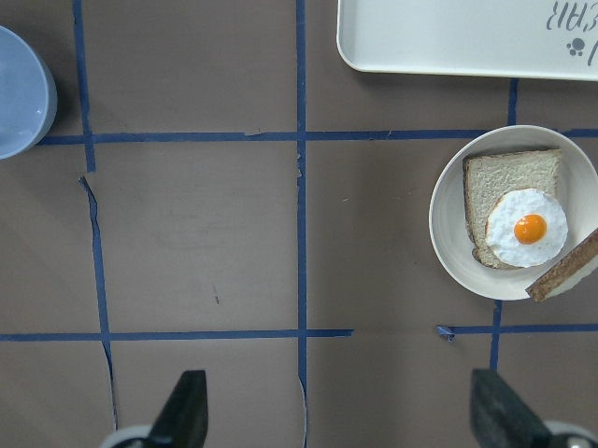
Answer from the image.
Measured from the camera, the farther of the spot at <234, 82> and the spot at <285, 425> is the spot at <285, 425>.
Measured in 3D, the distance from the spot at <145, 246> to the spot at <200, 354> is one hundred forty-nine millimetres.
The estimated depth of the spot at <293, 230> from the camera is five hundred ten millimetres.
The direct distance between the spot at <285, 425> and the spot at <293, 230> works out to two hundred fifty-five millimetres.
